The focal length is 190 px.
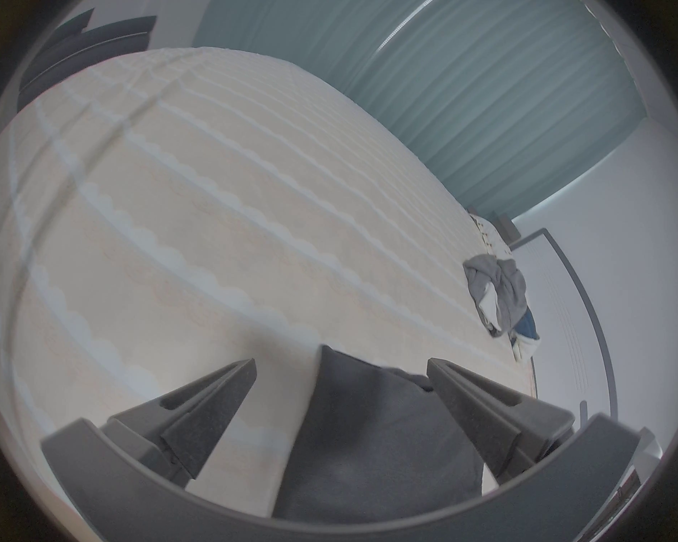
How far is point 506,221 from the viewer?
1.26 metres

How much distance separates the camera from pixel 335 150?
12.51 inches

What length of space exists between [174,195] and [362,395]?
223mm

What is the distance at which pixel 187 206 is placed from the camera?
12.4 cm

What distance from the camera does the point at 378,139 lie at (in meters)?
0.59

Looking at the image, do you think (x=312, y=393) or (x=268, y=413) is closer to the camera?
(x=268, y=413)

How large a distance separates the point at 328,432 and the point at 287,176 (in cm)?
25.3

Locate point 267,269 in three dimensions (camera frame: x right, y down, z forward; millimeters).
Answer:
(-58, -1, 146)

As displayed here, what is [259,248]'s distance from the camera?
150mm

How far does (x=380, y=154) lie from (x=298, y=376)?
0.57 metres

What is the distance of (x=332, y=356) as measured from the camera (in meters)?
0.13

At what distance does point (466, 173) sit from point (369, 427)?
167.8 cm

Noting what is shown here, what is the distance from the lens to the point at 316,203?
0.21 metres

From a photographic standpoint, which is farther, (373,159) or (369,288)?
(373,159)

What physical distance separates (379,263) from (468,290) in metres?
0.32

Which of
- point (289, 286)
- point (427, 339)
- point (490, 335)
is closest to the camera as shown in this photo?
point (289, 286)

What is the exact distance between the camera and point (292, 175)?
0.704ft

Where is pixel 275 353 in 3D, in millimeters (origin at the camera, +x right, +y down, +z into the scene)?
(-44, 57, 120)

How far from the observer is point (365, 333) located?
172mm

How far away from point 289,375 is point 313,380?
0.75 inches

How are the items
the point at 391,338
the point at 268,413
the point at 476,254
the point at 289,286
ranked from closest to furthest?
the point at 268,413 < the point at 289,286 < the point at 391,338 < the point at 476,254

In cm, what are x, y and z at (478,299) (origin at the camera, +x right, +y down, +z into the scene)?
(34.2, 6.8, 38.8)

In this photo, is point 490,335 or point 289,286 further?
point 490,335
